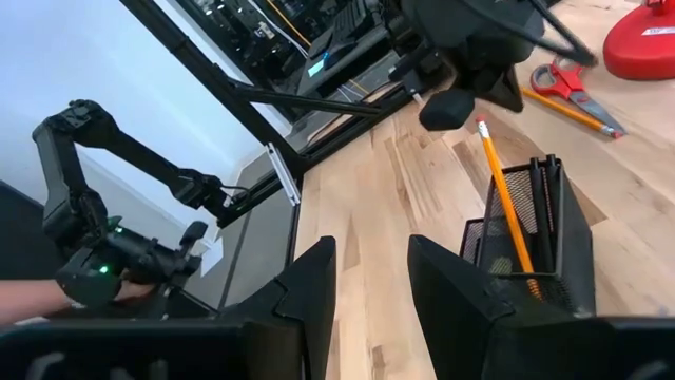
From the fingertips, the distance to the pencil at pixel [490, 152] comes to 8.8 inches.
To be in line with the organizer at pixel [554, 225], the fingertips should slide 5.6 inches right.
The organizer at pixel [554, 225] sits 9.8 inches from the camera.
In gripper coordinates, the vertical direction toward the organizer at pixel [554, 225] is down.
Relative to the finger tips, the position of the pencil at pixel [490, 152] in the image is higher.
